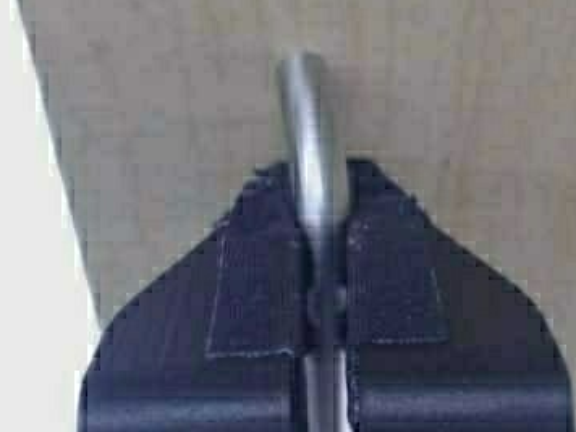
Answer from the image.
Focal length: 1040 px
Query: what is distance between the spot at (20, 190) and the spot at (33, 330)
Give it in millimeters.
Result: ~131 mm
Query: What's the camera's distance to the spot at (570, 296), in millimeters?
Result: ~362 mm
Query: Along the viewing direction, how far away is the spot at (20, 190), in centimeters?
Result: ~76.0 cm
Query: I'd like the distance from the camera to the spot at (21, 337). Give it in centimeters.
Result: ~66.8 cm
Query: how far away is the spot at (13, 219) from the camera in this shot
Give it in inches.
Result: ~29.2 in
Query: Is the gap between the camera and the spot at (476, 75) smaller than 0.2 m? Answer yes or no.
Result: no
